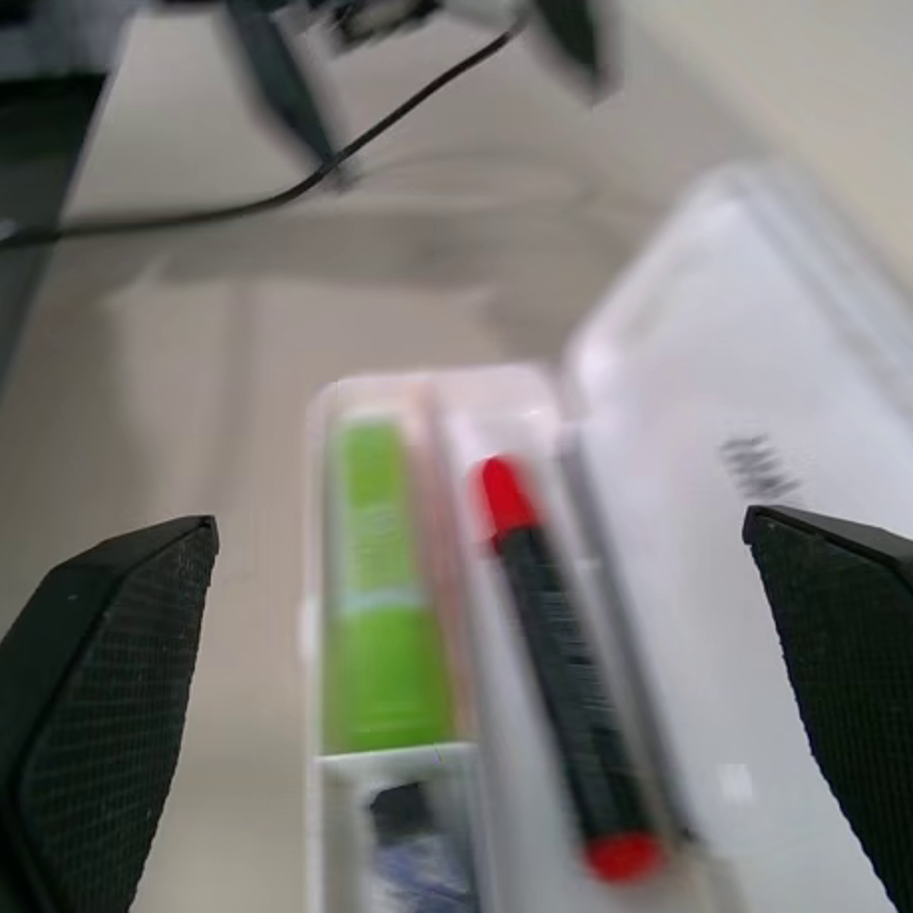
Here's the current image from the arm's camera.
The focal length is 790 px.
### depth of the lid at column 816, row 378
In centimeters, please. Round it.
18 cm

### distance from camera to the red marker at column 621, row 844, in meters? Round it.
0.17 m

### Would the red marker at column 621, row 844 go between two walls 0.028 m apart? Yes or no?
yes

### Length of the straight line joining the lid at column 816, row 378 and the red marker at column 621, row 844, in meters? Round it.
0.11 m

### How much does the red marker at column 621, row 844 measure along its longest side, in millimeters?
121 mm

